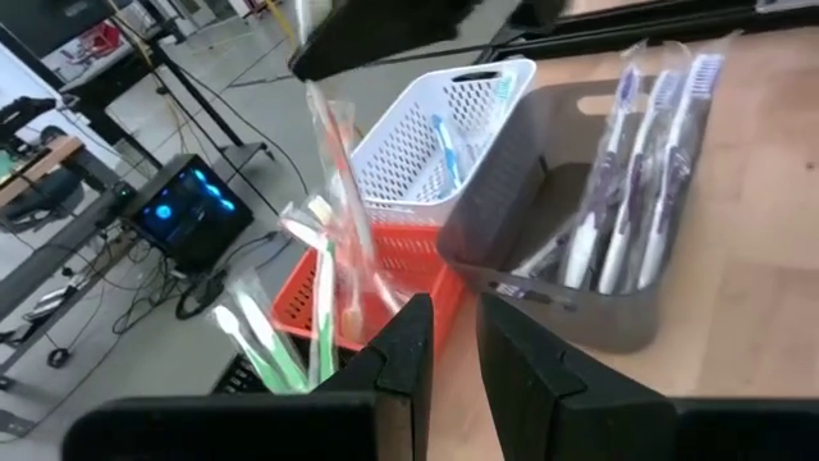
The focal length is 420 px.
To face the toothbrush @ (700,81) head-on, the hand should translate seven inches to the right and two inches up.
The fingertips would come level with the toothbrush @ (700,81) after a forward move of eight inches.
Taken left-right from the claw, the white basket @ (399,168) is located one inch to the left.
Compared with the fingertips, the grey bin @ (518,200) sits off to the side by three inches to the right.
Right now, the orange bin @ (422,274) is ten inches from the gripper tips.
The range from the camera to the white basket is eighteen inches.
